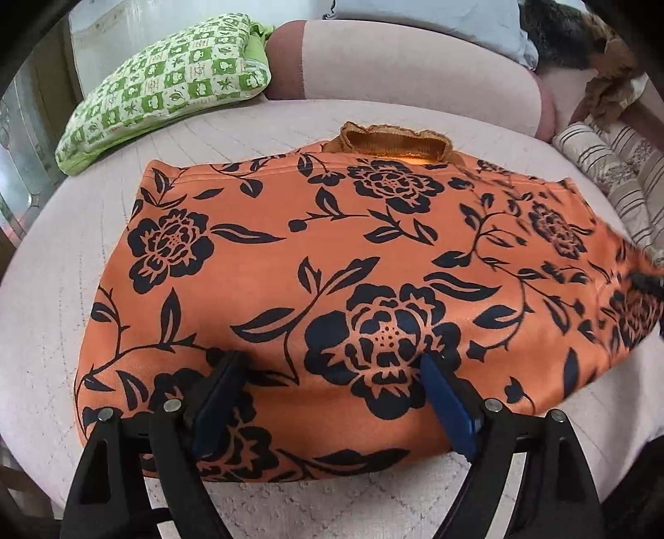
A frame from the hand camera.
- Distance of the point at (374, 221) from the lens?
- 16 cm.
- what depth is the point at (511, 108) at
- 42 cm.
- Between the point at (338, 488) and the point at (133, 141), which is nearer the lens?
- The point at (338, 488).
